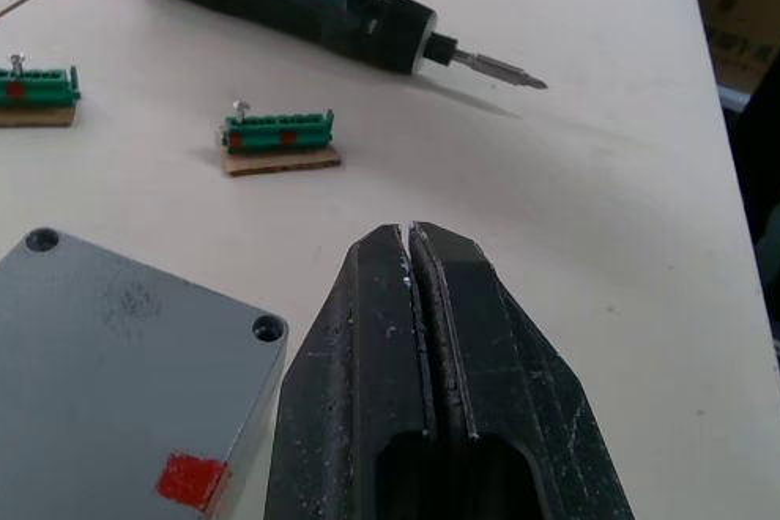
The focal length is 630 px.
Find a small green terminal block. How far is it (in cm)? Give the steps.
Location: (16, 85)
Opposite edges: (14, 54), (14, 106)
Size in the image = 106 - 54 = 52 px
Actual size ≈ 2.1 cm
Depth = focal length * actual size / size in the image = 630 * 2.1 / 52 = 25.4 cm
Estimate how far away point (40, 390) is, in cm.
12.8
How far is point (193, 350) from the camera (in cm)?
14.0
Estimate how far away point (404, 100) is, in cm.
32.1
